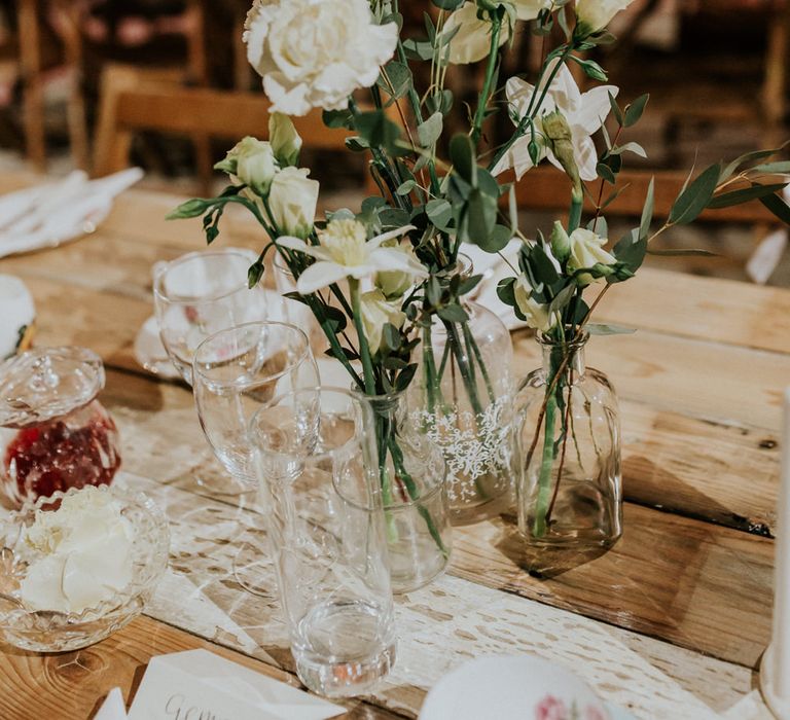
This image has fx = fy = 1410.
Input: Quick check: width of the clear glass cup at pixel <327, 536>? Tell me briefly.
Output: About 2.4 inches across.
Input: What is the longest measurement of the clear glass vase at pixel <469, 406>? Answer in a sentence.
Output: My estimate is 6.2 inches.
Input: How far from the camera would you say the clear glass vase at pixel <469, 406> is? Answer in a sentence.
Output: I'd estimate 33.1 inches.
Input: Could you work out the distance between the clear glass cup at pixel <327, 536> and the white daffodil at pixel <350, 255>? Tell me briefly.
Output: Around 6.6 inches, point to point.
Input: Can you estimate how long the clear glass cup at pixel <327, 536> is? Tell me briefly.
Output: Roughly 6.5 inches at its longest.
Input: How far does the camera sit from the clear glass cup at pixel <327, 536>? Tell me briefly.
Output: About 29.9 inches from the camera.
